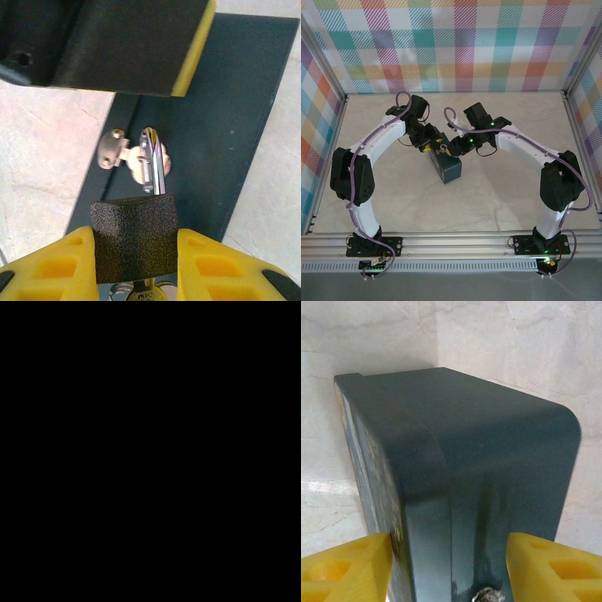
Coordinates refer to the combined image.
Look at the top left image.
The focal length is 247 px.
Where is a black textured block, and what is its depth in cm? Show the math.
Pixel: (134, 251)
Edge pixels: (94, 243), (177, 235)
Apparent size = sqrt((177 - 94)**2 + (243 - 235)**2) = 83 px
Real size ~ 2.8 cm
Depth = focal length * real size / apparent size = 247 * 2.8 / 83 = 8.3 cm
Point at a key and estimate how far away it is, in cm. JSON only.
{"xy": [152, 165], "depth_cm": 11.7}
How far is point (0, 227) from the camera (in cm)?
35.7
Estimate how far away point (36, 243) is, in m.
0.32
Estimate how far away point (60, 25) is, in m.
0.06
